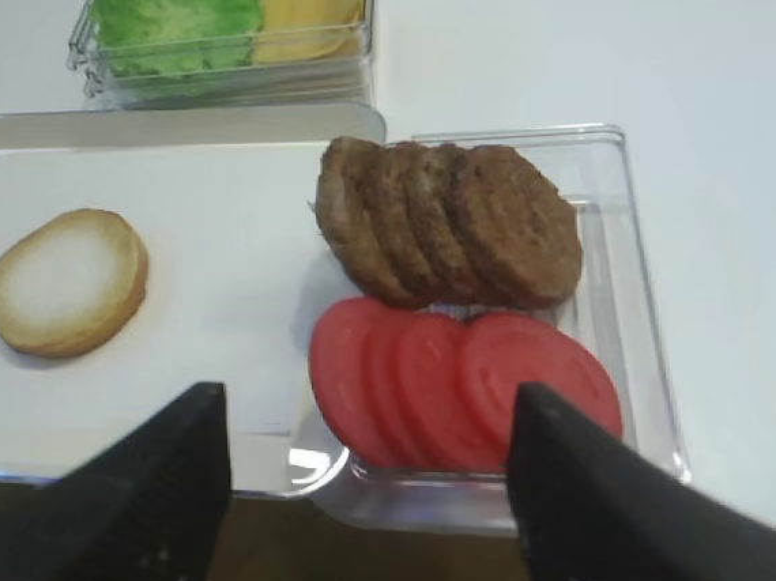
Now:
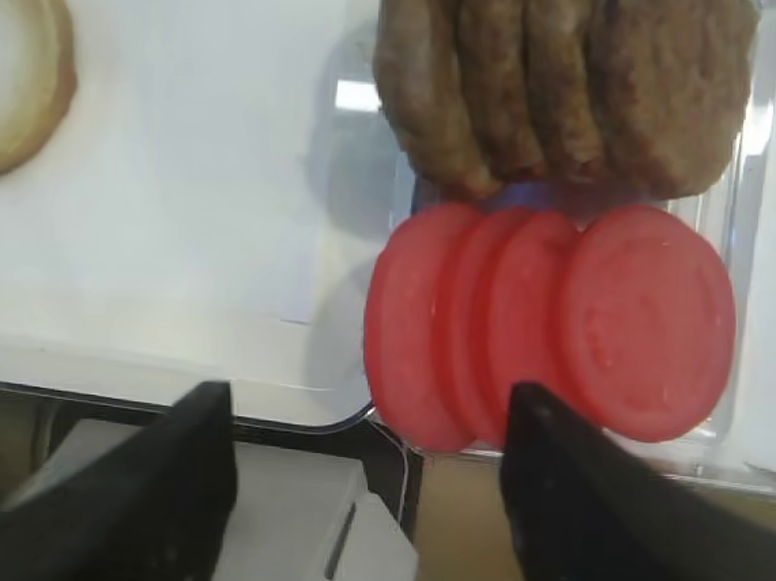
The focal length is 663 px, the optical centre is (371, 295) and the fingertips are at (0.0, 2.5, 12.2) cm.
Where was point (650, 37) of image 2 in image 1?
[479, 193]
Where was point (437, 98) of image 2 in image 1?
[352, 221]
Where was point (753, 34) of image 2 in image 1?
[575, 221]
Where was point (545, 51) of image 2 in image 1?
[417, 203]
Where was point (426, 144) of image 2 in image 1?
[348, 248]
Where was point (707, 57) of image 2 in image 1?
[537, 223]
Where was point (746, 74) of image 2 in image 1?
[576, 240]
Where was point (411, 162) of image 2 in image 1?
[343, 268]
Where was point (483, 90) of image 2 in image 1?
[384, 225]
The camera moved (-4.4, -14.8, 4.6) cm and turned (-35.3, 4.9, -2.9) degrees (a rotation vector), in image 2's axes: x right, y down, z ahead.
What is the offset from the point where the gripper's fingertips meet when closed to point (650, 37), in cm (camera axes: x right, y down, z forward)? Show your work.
In image 1: (479, 193)
Lens distortion: small
With the camera's turn undone = (479, 193) rotated by (35.3, -4.9, 2.9) degrees = (468, -333)
Disparity in y = -333 − 37 = -370 px
Pixels from centre = -333 − 295 = -628 px
Depth = (focal length × move down − pixels from centre × move ahead) ÷ disparity = (663 × (-14.8) − (-628) × 4.6) ÷ (-370) = (-9812.4 − (-2888.8)) ÷ (-370) = -6923.6 ÷ (-370) = 18.7 cm
Right of the camera = (x − centre x) × depth ÷ focal length = (650 − 371) × 18.7 ÷ 663 = 7.9 cm
Down from the camera = (y − centre y) × depth ÷ focal length = (37 − 295) × 18.7 ÷ 663 = -7.3 cm
Offset = (right, down, depth) − fingertips = (7.9, -7.3, 18.7) − (0.0, 2.5, 12.2) = (7.9, -9.8, 6.5) cm
Is that point where the fingertips would close? no
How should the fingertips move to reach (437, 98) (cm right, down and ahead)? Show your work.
In image 1: (352, 221)
Lens distortion: small
With the camera's turn undone = (352, 221) rotated by (35.3, -4.9, 2.9) degrees = (295, -301)
Disparity in y = -301 − 98 = -399 px
Pixels from centre = -301 − 295 = -596 px
Depth = (focal length × move down − pixels from centre × move ahead) ÷ disparity = (663 × (-14.8) − (-596) × 4.6) ÷ (-399) = (-9812.4 − (-2741.6)) ÷ (-399) = -7070.8 ÷ (-399) = 17.7 cm
Right of the camera = (x − centre x) × depth ÷ focal length = (437 − 371) × 17.7 ÷ 663 = 1.8 cm
Down from the camera = (y − centre y) × depth ÷ focal length = (98 − 295) × 17.7 ÷ 663 = -5.3 cm
Offset = (right, down, depth) − fingertips = (1.8, -5.3, 17.7) − (0.0, 2.5, 12.2) = (1.8, -7.8, 5.5) cm
Is that point where the fingertips would close? no
